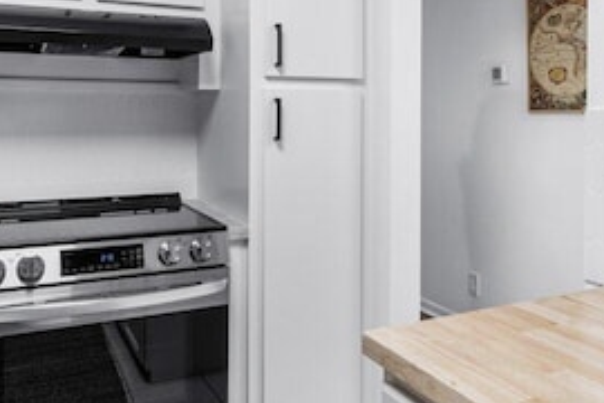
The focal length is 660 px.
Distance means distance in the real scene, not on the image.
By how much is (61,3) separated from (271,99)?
78 cm

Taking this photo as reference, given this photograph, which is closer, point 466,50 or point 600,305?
point 600,305

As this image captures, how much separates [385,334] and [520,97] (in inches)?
120

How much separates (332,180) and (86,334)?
92 cm

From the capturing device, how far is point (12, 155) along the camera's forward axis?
2.52 meters

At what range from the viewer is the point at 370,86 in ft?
7.82

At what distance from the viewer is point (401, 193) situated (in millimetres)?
2381

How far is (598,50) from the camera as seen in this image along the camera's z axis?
1.43 meters

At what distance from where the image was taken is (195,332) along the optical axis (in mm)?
2191

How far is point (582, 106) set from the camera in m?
3.36

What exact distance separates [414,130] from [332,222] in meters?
0.45

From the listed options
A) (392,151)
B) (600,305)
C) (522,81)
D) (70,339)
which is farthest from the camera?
(522,81)

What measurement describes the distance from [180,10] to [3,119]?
773mm

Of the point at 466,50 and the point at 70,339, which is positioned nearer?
the point at 70,339

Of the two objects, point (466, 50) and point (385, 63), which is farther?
point (466, 50)

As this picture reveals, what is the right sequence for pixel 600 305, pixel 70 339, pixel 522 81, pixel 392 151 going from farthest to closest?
pixel 522 81, pixel 392 151, pixel 70 339, pixel 600 305

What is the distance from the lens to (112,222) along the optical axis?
222cm

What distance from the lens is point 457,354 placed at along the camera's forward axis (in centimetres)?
107

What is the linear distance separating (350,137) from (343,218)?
288 mm

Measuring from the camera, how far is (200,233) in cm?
215

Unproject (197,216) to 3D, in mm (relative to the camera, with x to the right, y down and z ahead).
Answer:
(-366, 38, 2420)

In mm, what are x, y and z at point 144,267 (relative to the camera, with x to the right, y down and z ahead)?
(-470, 184, 2076)

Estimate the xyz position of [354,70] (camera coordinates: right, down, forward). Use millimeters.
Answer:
(193, -479, 2344)
